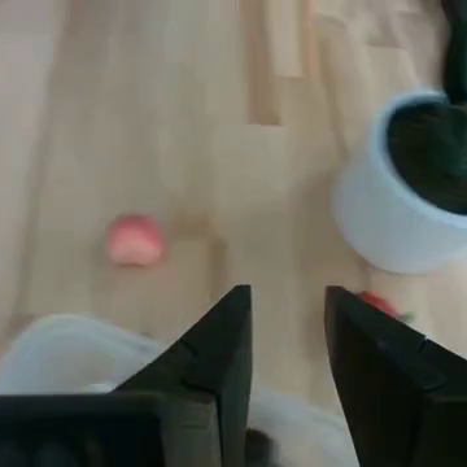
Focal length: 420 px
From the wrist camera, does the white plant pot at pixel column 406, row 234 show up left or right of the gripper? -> Right
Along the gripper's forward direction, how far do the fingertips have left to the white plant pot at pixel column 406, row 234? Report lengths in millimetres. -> 137 millimetres
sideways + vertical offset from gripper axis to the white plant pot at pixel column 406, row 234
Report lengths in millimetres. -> 76 millimetres to the right, then 32 millimetres down
